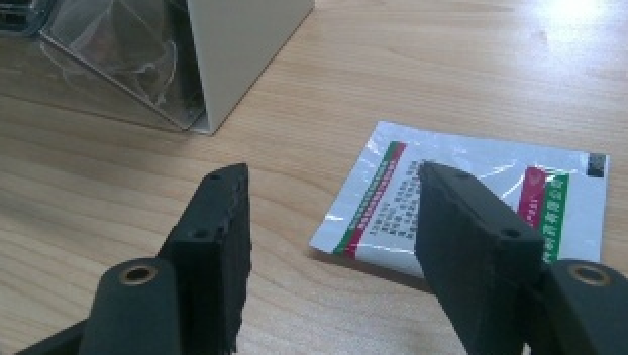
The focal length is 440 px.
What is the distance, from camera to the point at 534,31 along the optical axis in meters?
0.23

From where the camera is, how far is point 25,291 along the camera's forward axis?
0.16m

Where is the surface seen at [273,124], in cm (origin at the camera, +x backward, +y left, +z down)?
(-20.4, 1.9, -2.5)

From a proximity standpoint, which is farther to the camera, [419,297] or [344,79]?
[344,79]

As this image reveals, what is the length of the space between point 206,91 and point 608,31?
19.8 cm

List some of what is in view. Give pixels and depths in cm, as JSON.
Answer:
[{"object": "white sachet", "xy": [400, 206], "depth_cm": 15.3}]

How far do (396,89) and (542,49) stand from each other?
0.247ft

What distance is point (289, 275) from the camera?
15.1 centimetres

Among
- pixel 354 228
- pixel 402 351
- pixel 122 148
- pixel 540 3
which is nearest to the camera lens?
pixel 402 351

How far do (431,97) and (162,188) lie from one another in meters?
0.13

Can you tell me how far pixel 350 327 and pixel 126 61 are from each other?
12.2 cm

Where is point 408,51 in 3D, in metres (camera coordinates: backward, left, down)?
(-0.230, -0.049, -0.066)

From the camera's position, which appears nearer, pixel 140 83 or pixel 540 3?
pixel 140 83

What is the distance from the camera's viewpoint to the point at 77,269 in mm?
162

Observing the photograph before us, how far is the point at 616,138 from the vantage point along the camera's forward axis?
0.571ft

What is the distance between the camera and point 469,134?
18.4cm

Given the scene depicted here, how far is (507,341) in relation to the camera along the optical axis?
2.85 inches

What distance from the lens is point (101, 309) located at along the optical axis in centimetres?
6.0
